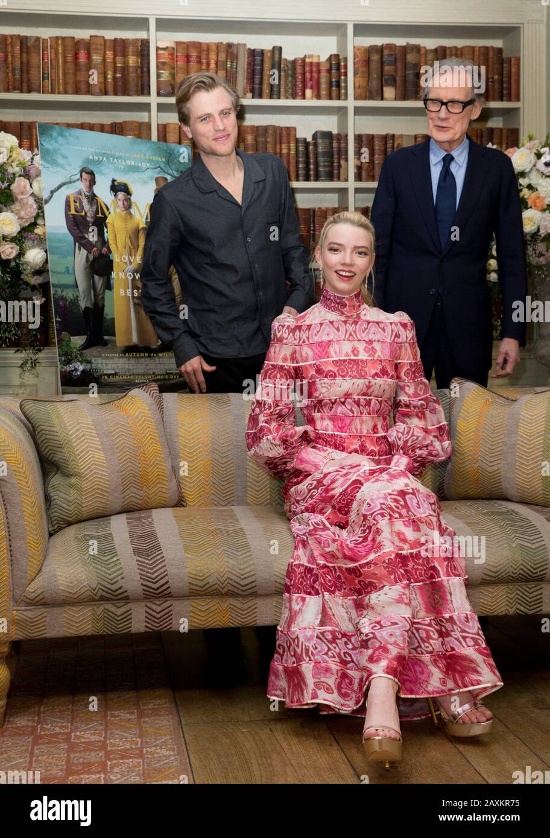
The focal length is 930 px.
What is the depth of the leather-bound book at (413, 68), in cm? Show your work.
Edges: (413, 44), (412, 100)
Actual size ≈ 26.2 cm
Size in the image = sqrt((413 - 412)^2 + (100 - 44)^2) = 56 px
Distance = focal length * actual size / size in the image = 930 * 26.2 / 56 = 435.1 cm
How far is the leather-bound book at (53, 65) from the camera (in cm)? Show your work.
Edges: (53, 36), (53, 94)
Actual size ≈ 25.7 cm
Size in the image = 94 - 36 = 58 px
Distance = focal length * actual size / size in the image = 930 * 25.7 / 58 = 412.1 cm
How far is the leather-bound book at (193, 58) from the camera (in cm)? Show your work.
Edges: (193, 41), (194, 73)
Actual size ≈ 14.7 cm
Size in the image = sqrt((194 - 193)^2 + (73 - 41)^2) = 32 px
Distance = focal length * actual size / size in the image = 930 * 14.7 / 32 = 427.2 cm
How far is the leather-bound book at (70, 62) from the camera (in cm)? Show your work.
Edges: (68, 37), (70, 94)
Actual size ≈ 25.7 cm
Size in the image = sqrt((70 - 68)^2 + (94 - 37)^2) = 57 px
Distance = focal length * actual size / size in the image = 930 * 25.7 / 57 = 419.3 cm
